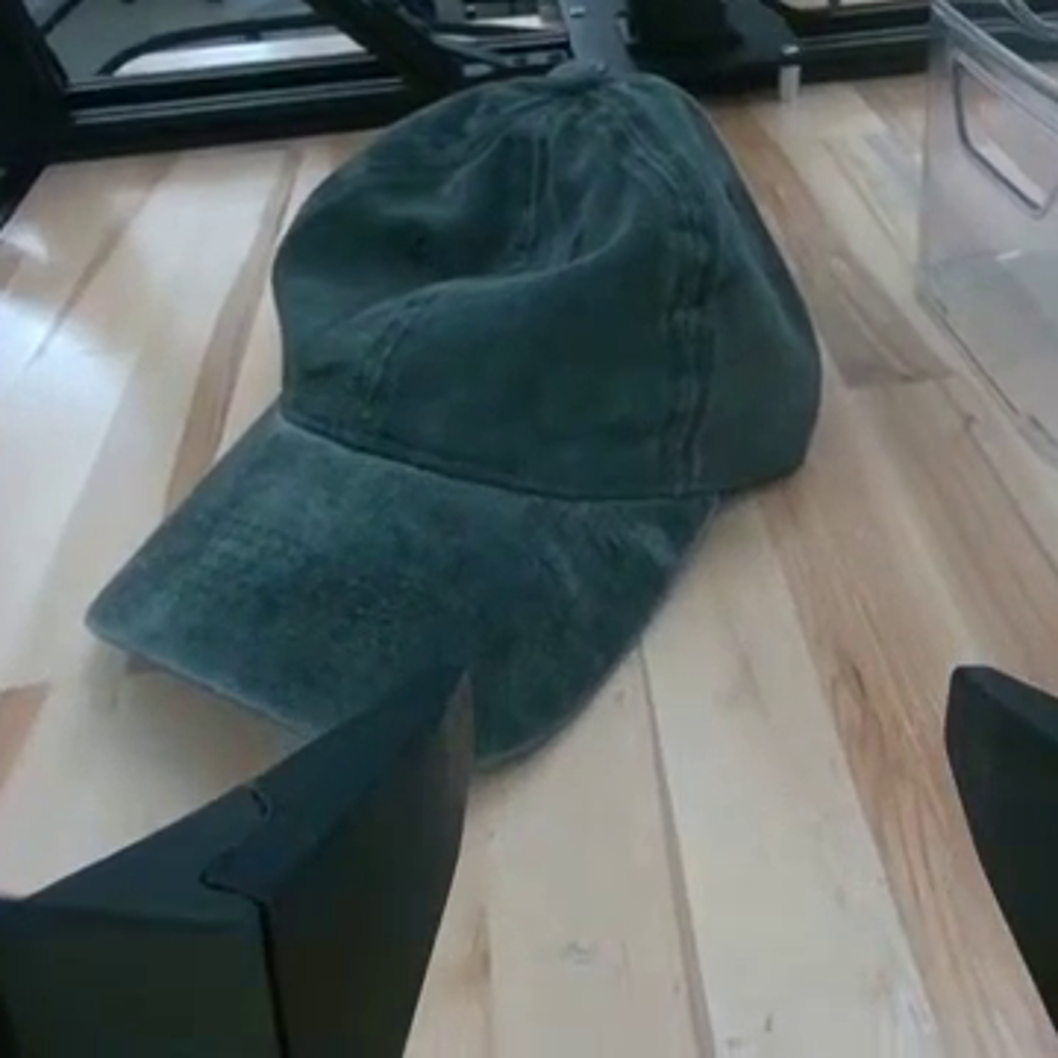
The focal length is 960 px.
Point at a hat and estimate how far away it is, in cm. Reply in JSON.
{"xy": [548, 327], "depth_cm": 25.0}
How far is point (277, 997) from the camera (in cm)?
6.0
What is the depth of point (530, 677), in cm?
23.7
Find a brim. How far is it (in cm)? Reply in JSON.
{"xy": [345, 571], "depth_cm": 23.0}
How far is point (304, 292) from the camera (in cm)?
29.3
